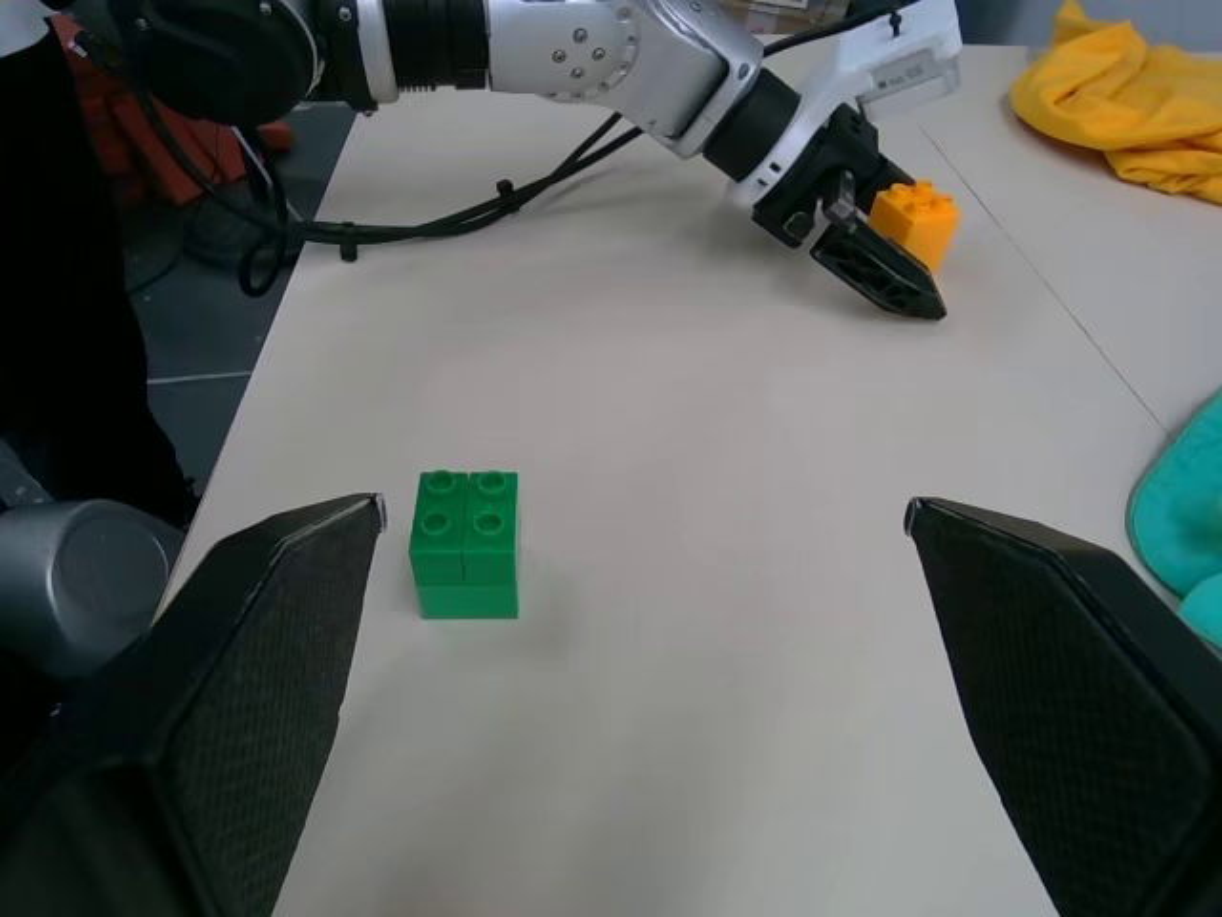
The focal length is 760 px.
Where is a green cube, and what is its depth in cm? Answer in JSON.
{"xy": [468, 547], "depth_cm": 21.3}
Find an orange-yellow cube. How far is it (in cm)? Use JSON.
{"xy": [913, 214], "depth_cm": 35.7}
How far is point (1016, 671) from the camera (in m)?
0.076
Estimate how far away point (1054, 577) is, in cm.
7.1
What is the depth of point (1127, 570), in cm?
7.0
